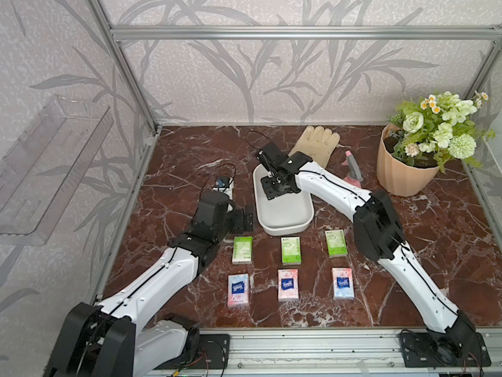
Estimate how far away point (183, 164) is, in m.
1.115
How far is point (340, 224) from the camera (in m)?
0.965
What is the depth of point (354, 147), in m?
1.163
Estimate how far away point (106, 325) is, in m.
0.438
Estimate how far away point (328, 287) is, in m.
0.848
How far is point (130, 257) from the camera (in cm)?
90.0
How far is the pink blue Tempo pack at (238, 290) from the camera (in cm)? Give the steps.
Real size ≈ 7.7 cm
Opposite edges: (238, 274), (238, 306)
Size in the image = 306 − 274 = 32 px
Focal length ≈ 320 px
Depth = focal length × real size ÷ size in the image = 320 × 7.7 ÷ 32 = 77.0 cm
